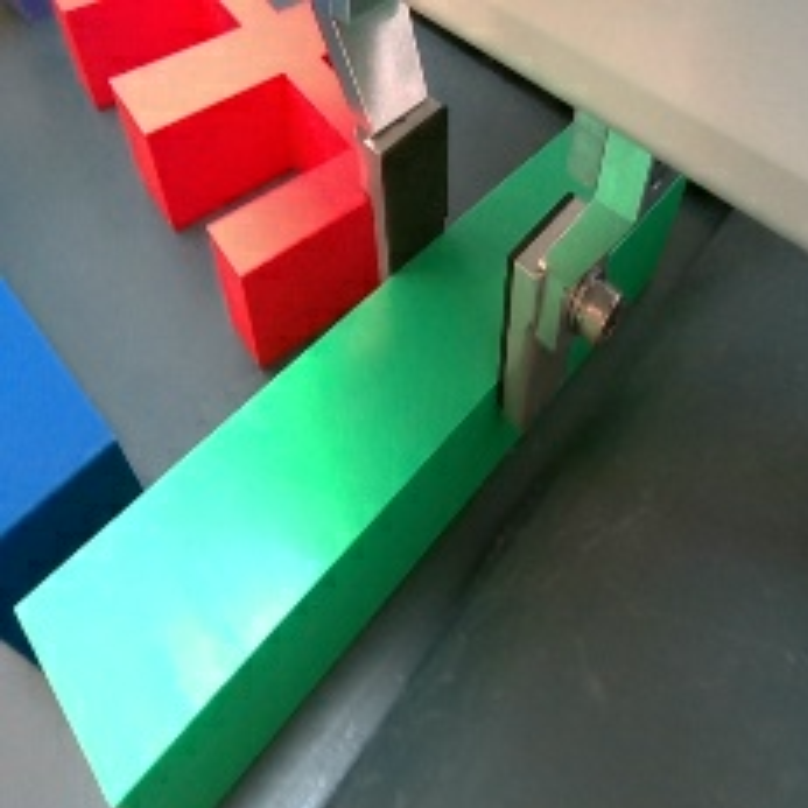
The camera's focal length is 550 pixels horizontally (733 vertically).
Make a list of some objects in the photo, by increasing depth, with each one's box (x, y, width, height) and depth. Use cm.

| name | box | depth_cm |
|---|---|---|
| blue block | [0, 280, 140, 378] | 11.6 |
| red E-shaped block | [77, 0, 301, 364] | 19.1 |

